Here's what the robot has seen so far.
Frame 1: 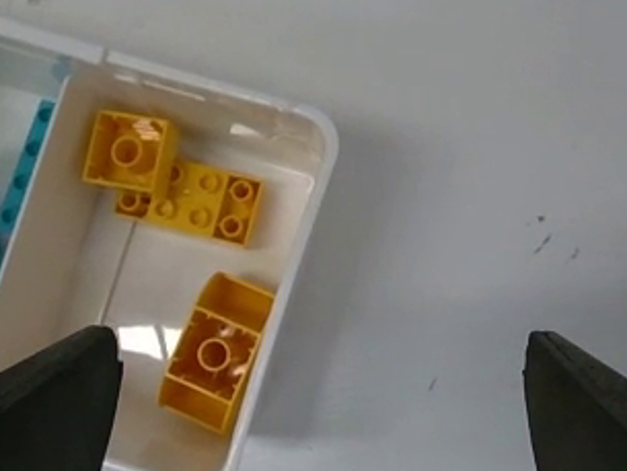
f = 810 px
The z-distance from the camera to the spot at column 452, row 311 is 36.2 cm.
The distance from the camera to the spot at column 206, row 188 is 36.2 cm.
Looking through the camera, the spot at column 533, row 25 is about 37.3 cm away.
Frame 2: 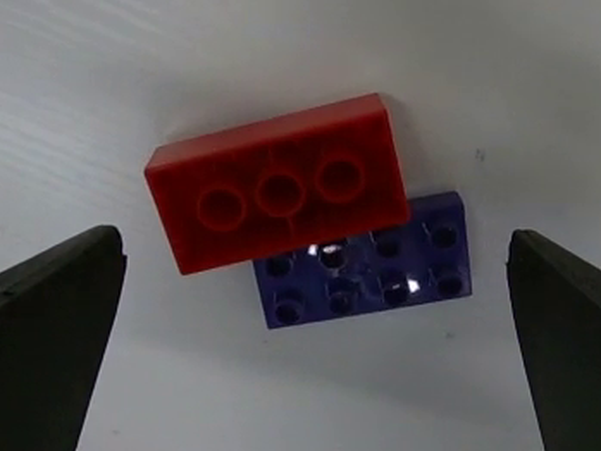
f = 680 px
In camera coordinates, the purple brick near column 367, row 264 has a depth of 19.6 cm.
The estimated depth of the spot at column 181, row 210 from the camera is 17.8 cm.
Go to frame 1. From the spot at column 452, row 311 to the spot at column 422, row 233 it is 3.8 cm.
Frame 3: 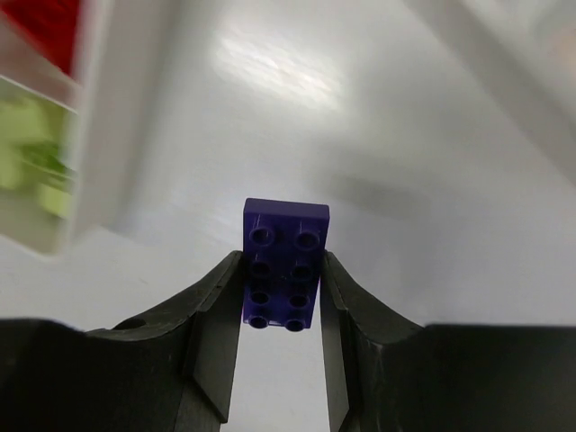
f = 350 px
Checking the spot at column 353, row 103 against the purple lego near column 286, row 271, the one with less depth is the purple lego near column 286, row 271.
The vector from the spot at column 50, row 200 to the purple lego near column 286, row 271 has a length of 18.4 cm.
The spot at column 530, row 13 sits 17.5 cm from the camera.
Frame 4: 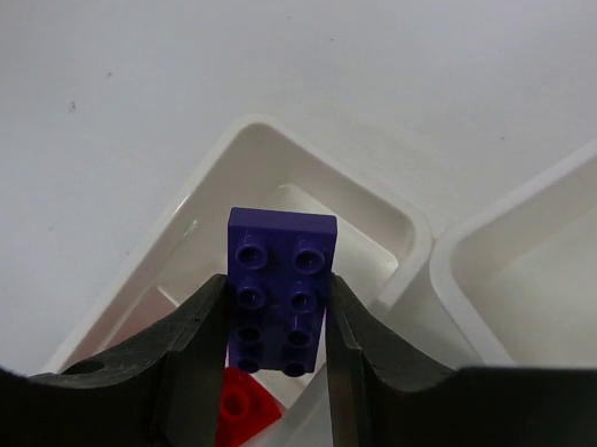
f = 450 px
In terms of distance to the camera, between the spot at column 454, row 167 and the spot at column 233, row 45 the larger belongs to the spot at column 233, row 45.
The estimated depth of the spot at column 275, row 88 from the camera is 26.3 cm.
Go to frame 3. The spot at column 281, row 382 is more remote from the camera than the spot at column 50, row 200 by 5.2 cm.
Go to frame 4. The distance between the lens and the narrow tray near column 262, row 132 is 19.4 cm.
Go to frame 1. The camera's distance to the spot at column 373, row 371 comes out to 36.3 cm.
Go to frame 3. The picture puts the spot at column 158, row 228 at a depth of 25.9 cm.
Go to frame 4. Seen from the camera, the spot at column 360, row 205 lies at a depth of 19.2 cm.
